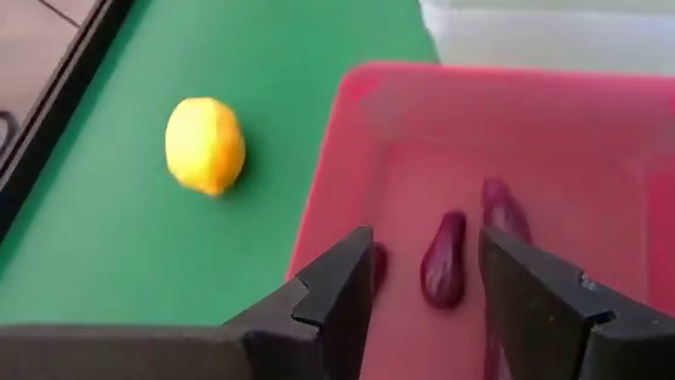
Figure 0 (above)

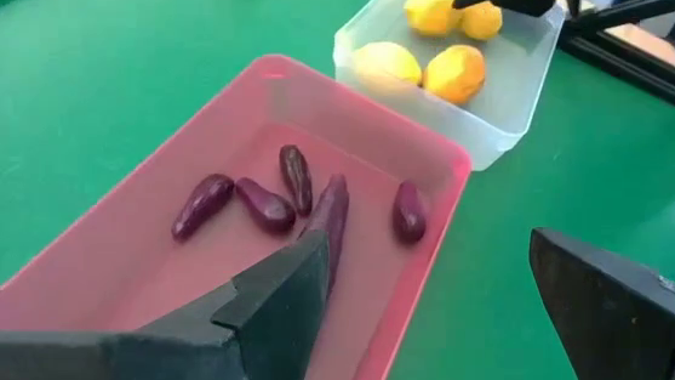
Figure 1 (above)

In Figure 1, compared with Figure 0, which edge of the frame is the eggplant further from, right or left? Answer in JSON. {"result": "right"}
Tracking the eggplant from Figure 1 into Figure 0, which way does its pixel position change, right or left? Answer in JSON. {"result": "right"}
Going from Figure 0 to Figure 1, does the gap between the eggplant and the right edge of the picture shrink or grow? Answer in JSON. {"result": "grow"}
